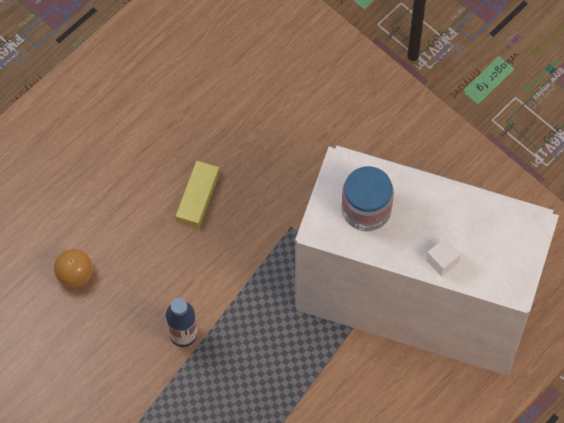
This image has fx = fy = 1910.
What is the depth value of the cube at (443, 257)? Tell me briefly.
About 3.3 meters.

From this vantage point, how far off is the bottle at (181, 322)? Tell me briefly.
The bottle at (181, 322) sits about 3.5 meters away.

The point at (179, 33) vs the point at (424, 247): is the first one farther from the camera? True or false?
true

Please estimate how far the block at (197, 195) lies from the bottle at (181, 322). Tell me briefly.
That's roughly 0.3 meters.

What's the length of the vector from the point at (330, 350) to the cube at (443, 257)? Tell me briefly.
It's about 0.4 meters.

